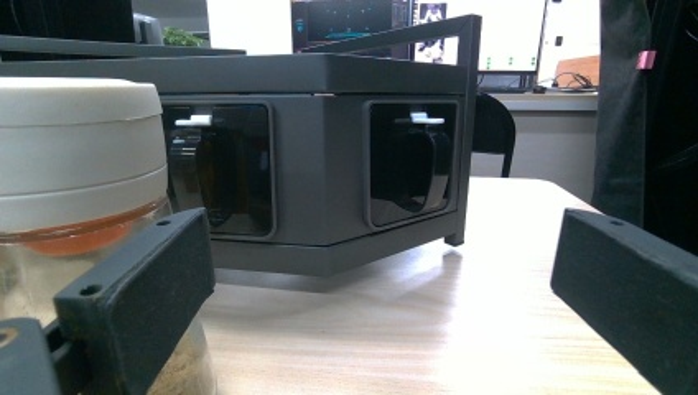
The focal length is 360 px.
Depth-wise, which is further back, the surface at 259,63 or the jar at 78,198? Farther: the surface at 259,63
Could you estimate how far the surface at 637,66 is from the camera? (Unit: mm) It's roughly 1124 millimeters from the lens.
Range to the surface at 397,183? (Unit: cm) The surface at 397,183 sits about 22.3 centimeters away.
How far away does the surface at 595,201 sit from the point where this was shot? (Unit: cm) Roughly 127.0 centimeters from the viewpoint.
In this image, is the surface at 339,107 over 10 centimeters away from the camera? Yes.
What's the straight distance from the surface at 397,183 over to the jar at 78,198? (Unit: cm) They're about 16.6 centimeters apart.
